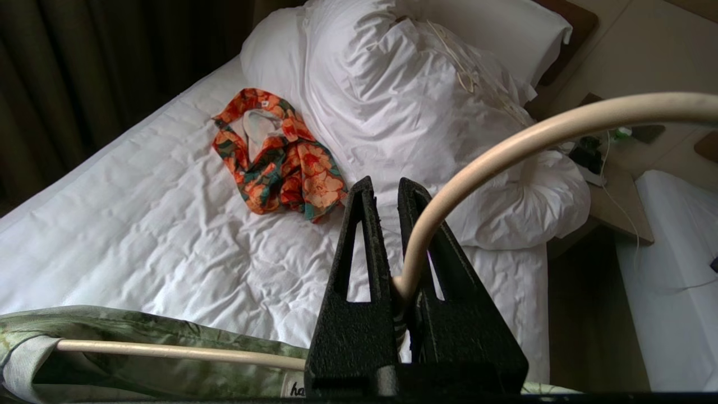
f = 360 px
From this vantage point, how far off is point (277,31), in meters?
1.05

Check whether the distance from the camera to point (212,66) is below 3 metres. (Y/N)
Y

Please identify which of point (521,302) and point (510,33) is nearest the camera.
point (521,302)

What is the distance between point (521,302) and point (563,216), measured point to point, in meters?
0.28

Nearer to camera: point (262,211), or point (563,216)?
point (262,211)

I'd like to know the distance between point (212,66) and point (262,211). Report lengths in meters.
1.40

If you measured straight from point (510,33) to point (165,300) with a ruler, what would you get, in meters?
1.17

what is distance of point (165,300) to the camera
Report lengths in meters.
0.68

